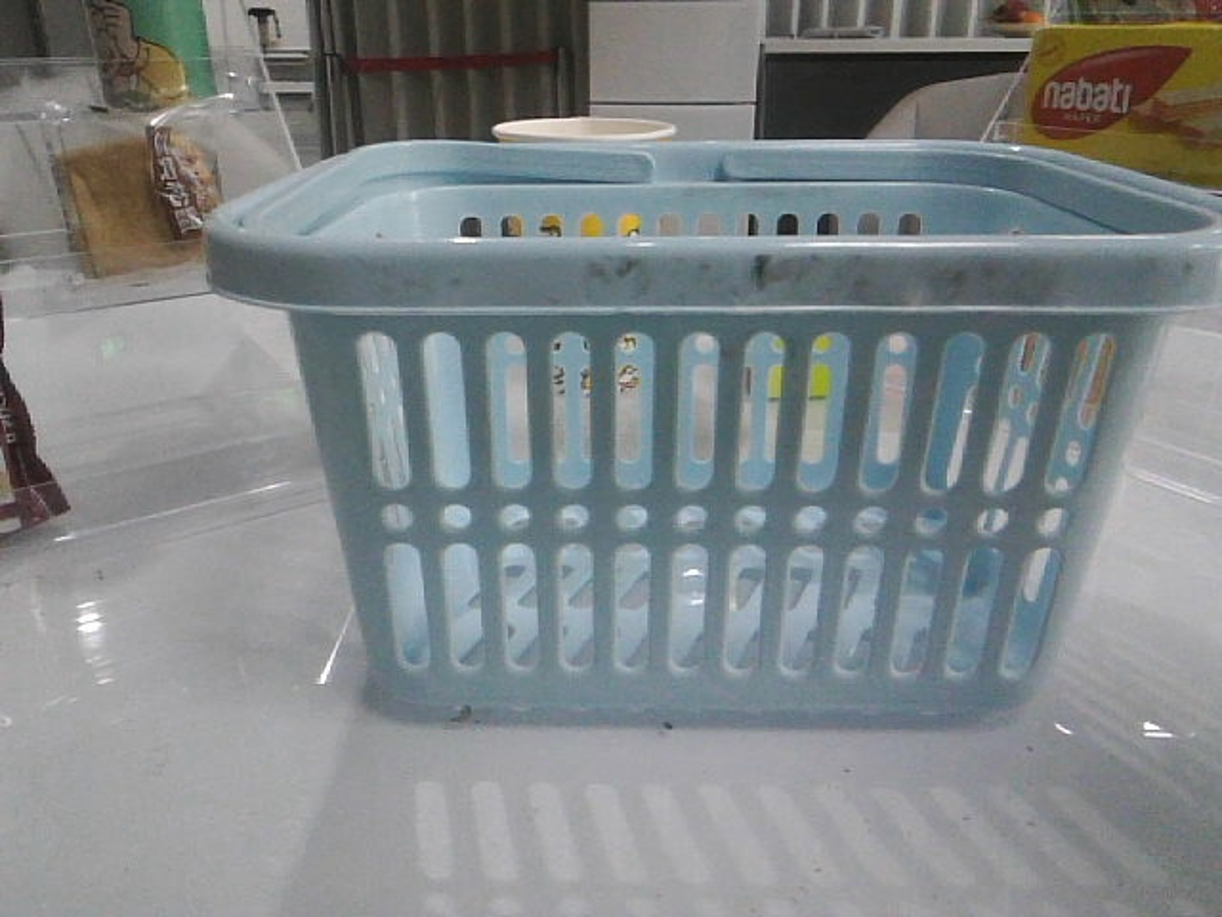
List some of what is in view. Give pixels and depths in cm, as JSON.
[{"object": "packaged bread slice", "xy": [140, 174], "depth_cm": 53.2}, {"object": "yellow popcorn paper cup", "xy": [577, 128], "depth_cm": 68.1}, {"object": "clear acrylic display shelf", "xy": [153, 421], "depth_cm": 61.6}, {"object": "grey armchair", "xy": [976, 106], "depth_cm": 165.3}, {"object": "clear acrylic right shelf", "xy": [1012, 109], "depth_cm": 65.6}, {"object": "yellow nabati wafer box", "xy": [1138, 94], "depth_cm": 58.9}]
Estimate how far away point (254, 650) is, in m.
0.390
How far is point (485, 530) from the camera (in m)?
0.306
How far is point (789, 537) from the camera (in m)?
0.304
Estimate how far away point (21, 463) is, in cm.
47.0
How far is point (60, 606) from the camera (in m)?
0.417
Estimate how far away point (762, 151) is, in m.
0.446
